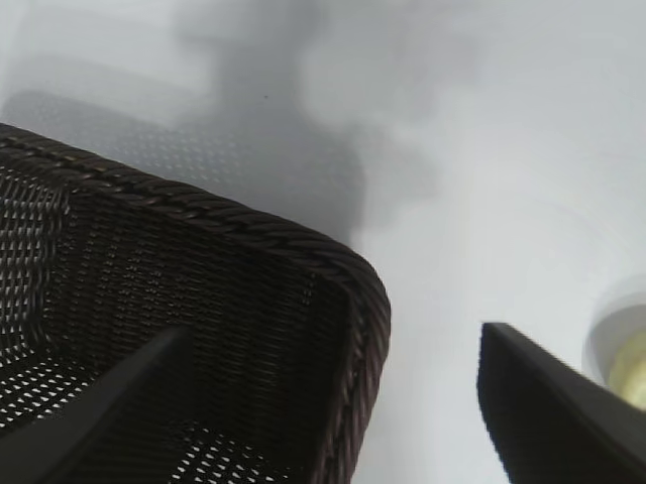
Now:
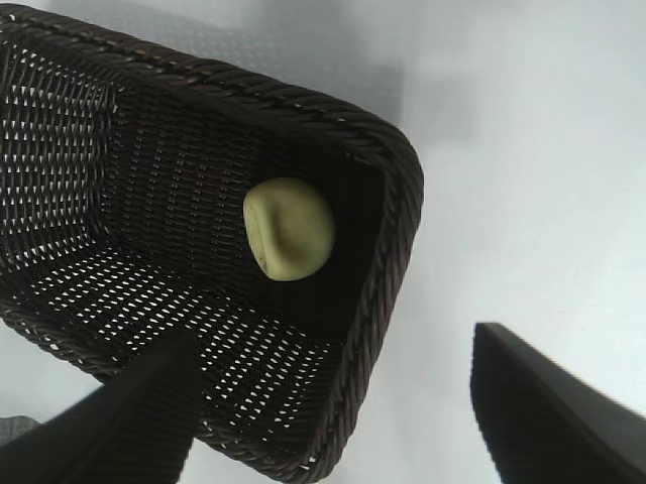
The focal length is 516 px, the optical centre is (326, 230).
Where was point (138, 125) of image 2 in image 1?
[91, 228]
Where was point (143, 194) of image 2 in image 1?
[91, 300]
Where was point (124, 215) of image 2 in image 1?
[68, 322]
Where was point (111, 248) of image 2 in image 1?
[51, 359]
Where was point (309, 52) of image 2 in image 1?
[272, 162]
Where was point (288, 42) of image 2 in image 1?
[251, 151]
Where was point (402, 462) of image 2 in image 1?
out of view
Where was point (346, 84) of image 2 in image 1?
[310, 194]
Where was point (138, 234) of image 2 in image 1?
[82, 343]
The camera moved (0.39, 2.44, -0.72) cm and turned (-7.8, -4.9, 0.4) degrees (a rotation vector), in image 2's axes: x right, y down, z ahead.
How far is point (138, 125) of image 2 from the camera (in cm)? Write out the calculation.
Match in image 1: (91, 228)
Lens distortion: small
With the camera's turn undone = (91, 228) rotated by (7.8, 4.9, -0.4) degrees = (140, 160)
Shift in y = 160 - 125 = 35 px
Pixels from centre = 160 - 230 = -70 px
Depth = (focal length * move down - pixels from centre * move ahead) / shift = (516 * 2.44 - (-70) * (-0.72)) / 35 = (1259.04 - 50.4) / 35 = 1208.64 / 35 = 34.5 cm
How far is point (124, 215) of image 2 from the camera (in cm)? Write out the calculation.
Match in image 1: (68, 322)
Lens distortion: small
With the camera's turn undone = (68, 322) rotated by (7.8, 4.9, -0.4) degrees = (125, 250)
Shift in y = 250 - 215 = 35 px
Pixels from centre = 250 - 230 = 20 px
Depth = (focal length * move down - pixels from centre * move ahead) / shift = (516 * 2.44 - 20 * (-0.72)) / 35 = (1259.04 - (-14.4)) / 35 = 1273.44 / 35 = 36.4 cm
